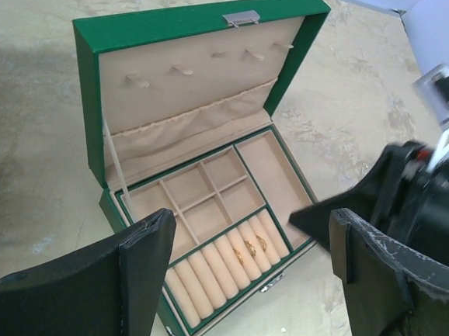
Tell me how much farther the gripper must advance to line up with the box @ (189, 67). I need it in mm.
That'd be 172 millimetres.

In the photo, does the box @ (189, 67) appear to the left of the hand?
Yes

